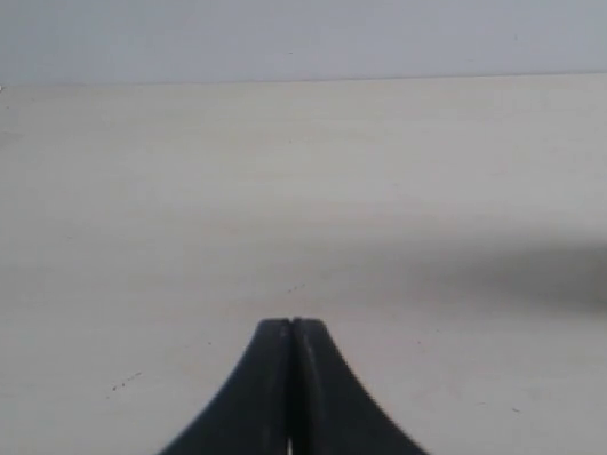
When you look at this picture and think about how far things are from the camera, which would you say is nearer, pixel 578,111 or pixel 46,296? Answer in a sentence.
Pixel 46,296 is the nearer one.

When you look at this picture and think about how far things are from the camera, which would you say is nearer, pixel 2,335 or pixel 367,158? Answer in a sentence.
Pixel 2,335 is the nearer one.

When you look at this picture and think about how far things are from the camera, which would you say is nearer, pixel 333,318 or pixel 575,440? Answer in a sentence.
Pixel 575,440 is the nearer one.

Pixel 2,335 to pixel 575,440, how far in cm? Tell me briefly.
approx 32.7 centimetres

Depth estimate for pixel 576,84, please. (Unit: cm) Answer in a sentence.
It's roughly 61.9 centimetres from the lens.

